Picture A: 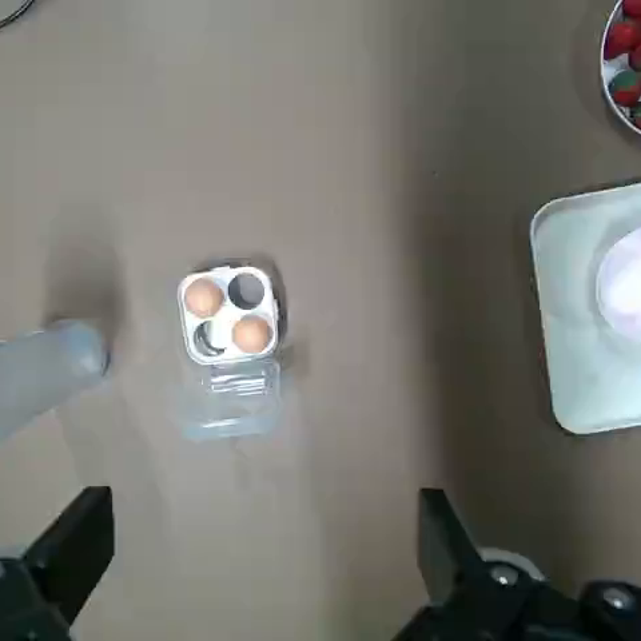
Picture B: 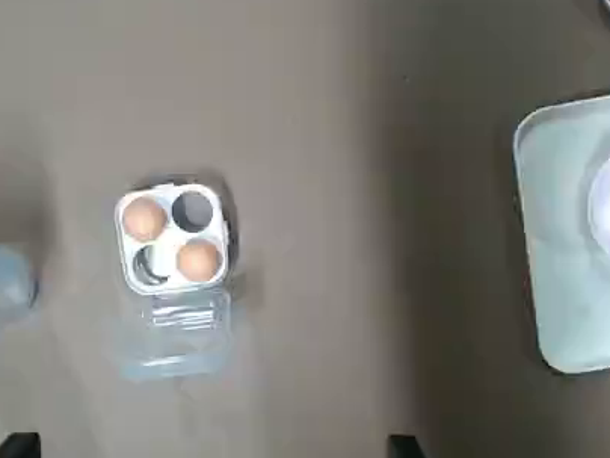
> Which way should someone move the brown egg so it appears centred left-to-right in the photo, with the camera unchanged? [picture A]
Right.
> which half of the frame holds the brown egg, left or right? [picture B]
Left.
